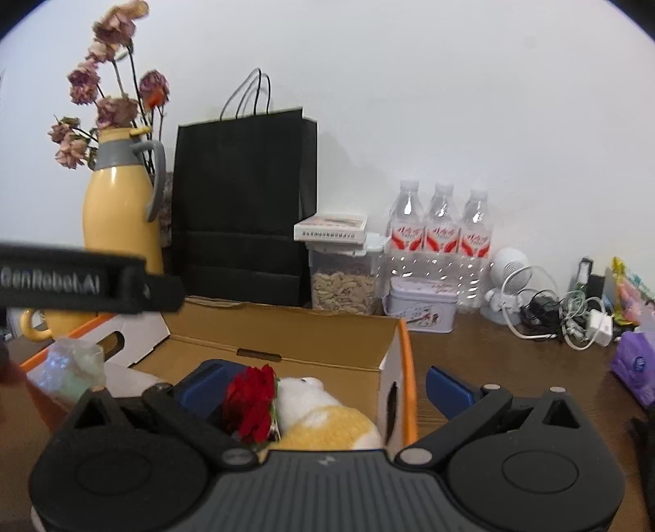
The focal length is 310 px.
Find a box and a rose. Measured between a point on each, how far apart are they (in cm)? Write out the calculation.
Box: at (319, 228), depth ~ 41.1 cm
Rose: at (246, 405), depth ~ 18.4 cm
Offset across the image ~ 16.9 cm
Depth offset = 41.1 - 18.4 = 22.7 cm
Total distance = sqrt(offset across the image**2 + depth offset**2) = sqrt(16.9**2 + 22.7**2) = 28.3 cm
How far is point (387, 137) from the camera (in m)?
0.490
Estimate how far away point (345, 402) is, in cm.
29.4
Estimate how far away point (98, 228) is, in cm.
35.5
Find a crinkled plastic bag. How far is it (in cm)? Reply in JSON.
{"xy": [73, 366], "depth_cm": 16.4}
